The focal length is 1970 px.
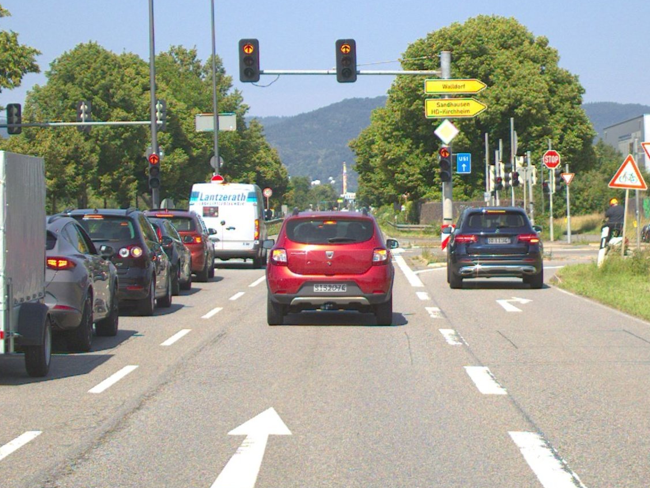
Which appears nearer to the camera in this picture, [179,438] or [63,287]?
[179,438]

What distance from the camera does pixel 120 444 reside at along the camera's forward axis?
13161 millimetres

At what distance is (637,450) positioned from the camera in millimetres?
12862

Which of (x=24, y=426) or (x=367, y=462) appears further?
(x=24, y=426)

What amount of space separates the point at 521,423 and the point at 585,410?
116 cm

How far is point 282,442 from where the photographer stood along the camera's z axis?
517 inches

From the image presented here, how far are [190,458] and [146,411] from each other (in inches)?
117

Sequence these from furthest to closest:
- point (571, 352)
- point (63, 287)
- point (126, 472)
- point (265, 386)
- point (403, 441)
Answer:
point (571, 352) → point (63, 287) → point (265, 386) → point (403, 441) → point (126, 472)

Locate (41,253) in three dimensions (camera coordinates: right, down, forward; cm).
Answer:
(-247, 8, 1725)

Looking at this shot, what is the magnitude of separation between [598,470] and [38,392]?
6.55 metres

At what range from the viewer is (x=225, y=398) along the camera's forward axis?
16.4 meters

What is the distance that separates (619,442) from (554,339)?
1044 cm

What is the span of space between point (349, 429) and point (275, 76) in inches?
1990

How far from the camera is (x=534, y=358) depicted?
20.5m

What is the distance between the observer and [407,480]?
11354mm

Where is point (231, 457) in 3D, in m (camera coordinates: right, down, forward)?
(-0.59, 1.33, 12.36)

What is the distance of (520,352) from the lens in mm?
21425

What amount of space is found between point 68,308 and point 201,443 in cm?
784

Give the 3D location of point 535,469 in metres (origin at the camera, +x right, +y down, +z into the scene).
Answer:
(1.26, 1.34, 11.79)

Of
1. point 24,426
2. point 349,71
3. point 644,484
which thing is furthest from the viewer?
point 349,71

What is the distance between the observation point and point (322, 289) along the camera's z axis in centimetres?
2618

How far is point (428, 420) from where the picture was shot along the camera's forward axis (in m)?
14.6
